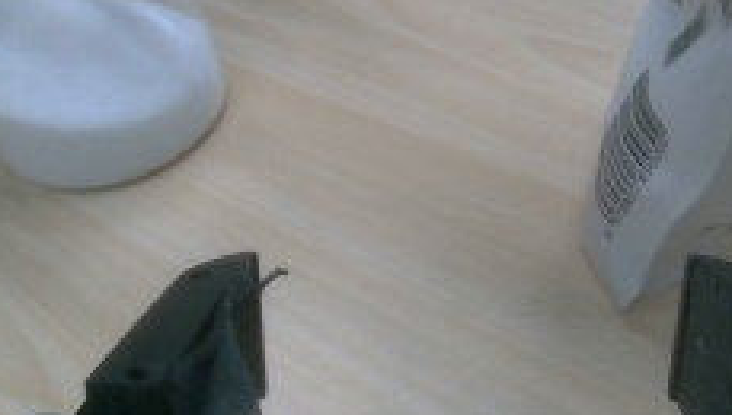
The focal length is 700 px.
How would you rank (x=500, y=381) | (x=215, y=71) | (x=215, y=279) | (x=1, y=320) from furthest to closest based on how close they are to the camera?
(x=215, y=71) > (x=1, y=320) > (x=500, y=381) > (x=215, y=279)

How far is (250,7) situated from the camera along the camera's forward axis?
0.966 ft

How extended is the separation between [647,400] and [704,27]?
0.083 m

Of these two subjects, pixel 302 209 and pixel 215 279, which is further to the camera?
pixel 302 209

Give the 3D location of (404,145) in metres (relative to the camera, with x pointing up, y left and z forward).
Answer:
(0.020, -0.013, 0.225)

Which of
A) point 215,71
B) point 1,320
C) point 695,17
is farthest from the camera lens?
point 215,71

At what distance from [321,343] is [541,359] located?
0.056 m

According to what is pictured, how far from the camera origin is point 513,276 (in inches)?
7.27

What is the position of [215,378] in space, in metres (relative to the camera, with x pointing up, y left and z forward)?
(-0.019, 0.017, 0.077)

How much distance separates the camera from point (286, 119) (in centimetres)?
24.1

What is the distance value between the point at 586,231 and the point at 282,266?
8.4cm

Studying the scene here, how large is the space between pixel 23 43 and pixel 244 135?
0.071 meters

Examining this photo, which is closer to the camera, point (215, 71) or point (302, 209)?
point (302, 209)

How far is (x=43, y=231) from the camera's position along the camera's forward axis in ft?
0.713

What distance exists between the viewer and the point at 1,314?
197 millimetres

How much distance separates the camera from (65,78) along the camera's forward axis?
199mm

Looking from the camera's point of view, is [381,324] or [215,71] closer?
[381,324]

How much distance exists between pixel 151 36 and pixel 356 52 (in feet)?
0.270

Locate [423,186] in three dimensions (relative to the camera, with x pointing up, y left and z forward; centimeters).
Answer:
(0.6, -1.8, 21.2)

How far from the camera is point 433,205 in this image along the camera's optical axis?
20.6cm

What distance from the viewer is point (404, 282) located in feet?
0.616

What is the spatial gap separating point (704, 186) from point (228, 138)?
151mm

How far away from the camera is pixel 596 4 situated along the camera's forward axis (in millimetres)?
269
